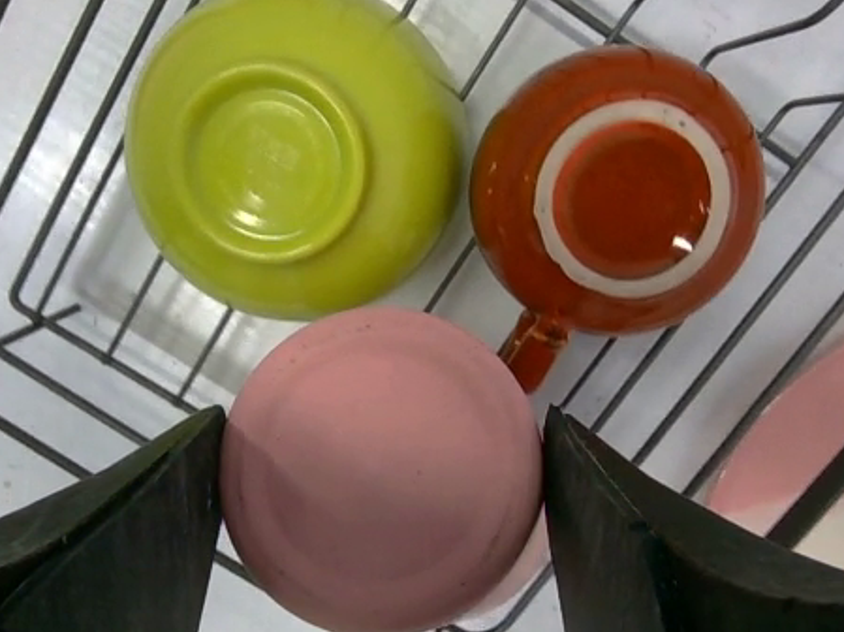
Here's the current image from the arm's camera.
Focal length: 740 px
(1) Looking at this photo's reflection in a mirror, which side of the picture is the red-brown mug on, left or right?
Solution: left
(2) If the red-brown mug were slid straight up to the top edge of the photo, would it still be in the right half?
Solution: yes
